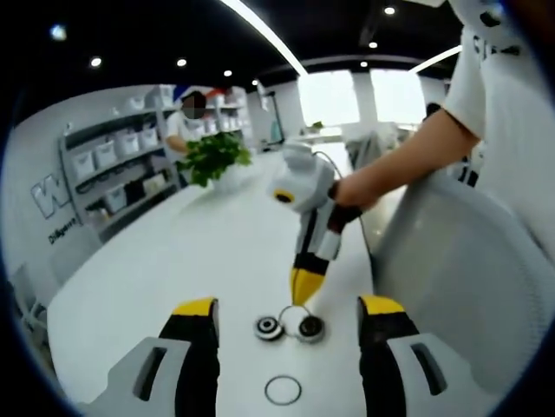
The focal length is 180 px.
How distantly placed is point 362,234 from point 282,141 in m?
1.89

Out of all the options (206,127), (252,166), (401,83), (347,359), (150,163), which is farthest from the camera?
(401,83)

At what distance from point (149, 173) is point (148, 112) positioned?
97.2 cm

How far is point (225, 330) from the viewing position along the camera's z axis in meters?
0.24

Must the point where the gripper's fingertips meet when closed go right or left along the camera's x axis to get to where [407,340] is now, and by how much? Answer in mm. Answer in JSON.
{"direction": "right", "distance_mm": 49}

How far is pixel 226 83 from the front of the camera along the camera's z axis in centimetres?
360.1

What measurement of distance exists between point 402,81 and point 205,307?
19.266 feet

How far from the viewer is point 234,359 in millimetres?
191

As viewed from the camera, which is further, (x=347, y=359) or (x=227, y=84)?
(x=227, y=84)

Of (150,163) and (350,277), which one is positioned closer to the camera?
(350,277)

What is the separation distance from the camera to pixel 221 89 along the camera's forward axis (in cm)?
340.5

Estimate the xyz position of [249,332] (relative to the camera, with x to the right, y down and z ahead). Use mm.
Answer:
(-51, 179, 233)

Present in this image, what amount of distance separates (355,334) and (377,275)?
0.14 m

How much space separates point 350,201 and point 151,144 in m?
2.47

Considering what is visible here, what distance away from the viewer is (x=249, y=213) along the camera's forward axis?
612 mm

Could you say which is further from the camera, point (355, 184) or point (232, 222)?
point (232, 222)

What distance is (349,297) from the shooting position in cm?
25.7

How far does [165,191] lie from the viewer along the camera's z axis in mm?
2442

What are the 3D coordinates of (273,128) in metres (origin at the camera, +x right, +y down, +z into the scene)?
(-0.114, -0.997, 2.009)

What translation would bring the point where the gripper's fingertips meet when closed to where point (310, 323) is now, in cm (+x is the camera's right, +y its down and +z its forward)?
(3.2, 8.8, 9.7)

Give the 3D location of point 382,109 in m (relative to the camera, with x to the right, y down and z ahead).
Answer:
(2.713, -2.833, 3.914)

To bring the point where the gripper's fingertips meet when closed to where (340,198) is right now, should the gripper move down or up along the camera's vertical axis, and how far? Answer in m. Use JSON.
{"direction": "up", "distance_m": 0.077}

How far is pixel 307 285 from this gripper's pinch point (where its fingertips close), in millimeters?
89

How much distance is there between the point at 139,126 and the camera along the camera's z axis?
187.2 centimetres

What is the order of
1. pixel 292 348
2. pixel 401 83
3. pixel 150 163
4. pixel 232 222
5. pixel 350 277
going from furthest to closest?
pixel 401 83, pixel 150 163, pixel 232 222, pixel 350 277, pixel 292 348

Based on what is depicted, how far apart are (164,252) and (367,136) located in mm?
1158

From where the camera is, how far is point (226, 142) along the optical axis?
78.6cm
